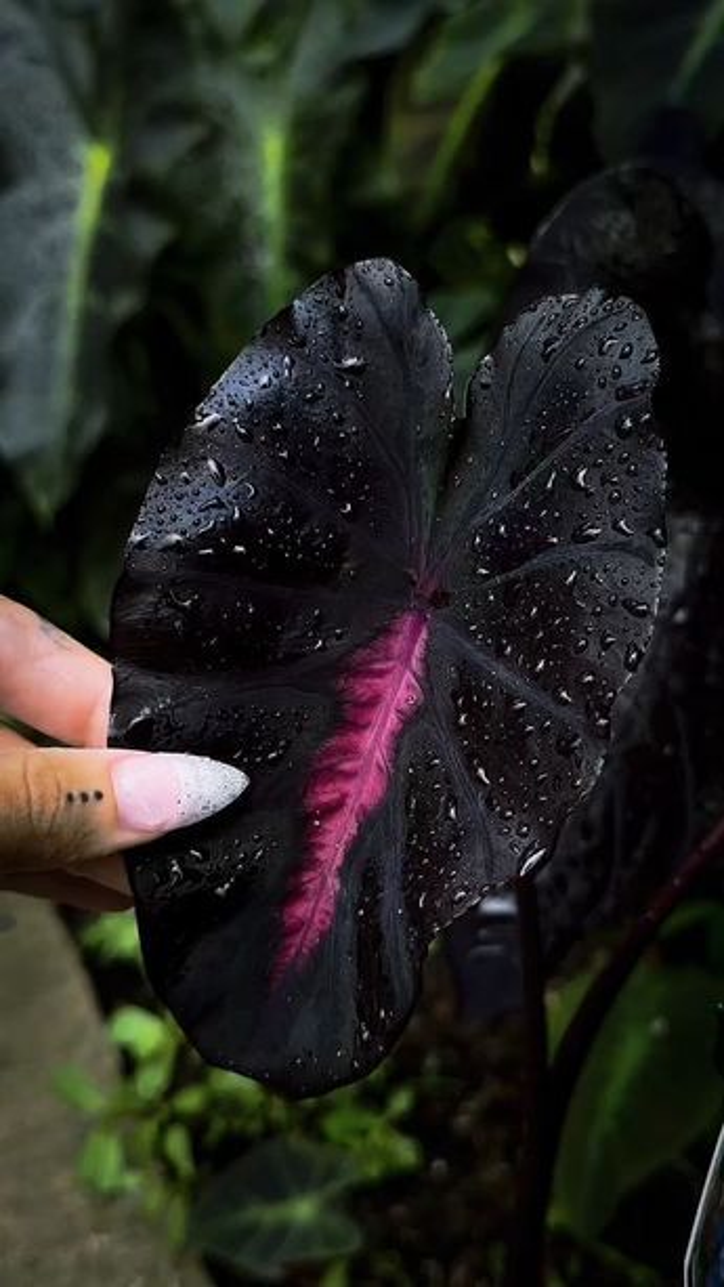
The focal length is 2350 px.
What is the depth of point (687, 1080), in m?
0.640
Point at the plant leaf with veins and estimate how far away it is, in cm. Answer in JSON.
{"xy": [378, 651], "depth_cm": 44.0}
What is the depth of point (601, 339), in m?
0.432
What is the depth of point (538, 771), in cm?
40.9
